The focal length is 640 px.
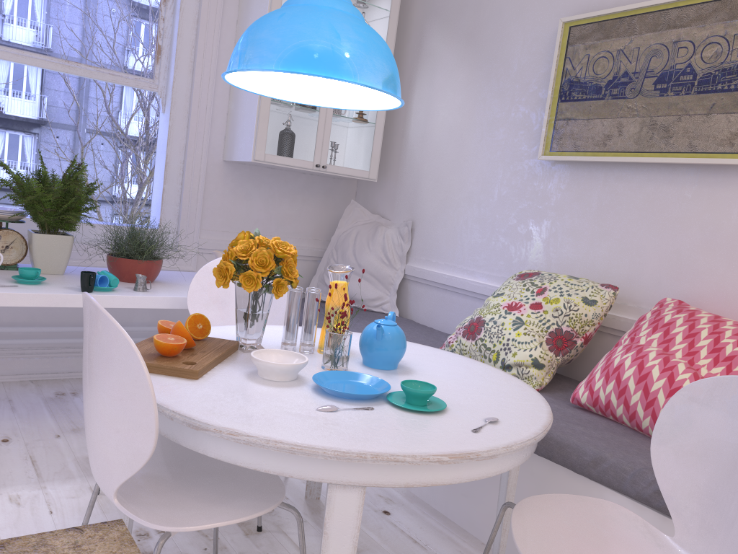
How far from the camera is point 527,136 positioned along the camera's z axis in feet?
10.1

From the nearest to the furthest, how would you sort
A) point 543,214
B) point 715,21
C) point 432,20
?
point 715,21
point 543,214
point 432,20

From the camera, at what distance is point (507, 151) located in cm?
317

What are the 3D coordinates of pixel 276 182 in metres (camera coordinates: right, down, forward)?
(-0.56, -0.57, 3.89)

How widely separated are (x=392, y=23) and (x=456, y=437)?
2974 mm

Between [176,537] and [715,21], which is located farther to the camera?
[715,21]

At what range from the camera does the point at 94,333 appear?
123cm

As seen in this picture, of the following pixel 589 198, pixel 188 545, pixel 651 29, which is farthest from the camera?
pixel 589 198

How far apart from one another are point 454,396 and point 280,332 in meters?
0.73

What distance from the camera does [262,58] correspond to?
1.75 metres

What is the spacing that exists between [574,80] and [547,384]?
1.32 metres

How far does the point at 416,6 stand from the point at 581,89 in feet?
4.78

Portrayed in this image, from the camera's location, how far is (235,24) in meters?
3.58

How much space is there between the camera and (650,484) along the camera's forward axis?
1696 mm

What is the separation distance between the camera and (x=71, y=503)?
2.09 m

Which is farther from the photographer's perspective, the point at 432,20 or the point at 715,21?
the point at 432,20

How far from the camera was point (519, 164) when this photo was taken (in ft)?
10.2

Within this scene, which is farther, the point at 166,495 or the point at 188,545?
the point at 188,545

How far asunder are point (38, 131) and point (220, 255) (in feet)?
13.2

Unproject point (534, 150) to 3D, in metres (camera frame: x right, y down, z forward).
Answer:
(0.78, -0.60, 3.03)

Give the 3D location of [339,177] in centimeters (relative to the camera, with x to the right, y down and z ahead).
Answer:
(-18, -60, 386)

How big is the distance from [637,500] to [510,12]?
7.92 feet

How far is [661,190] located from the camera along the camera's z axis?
2507 mm
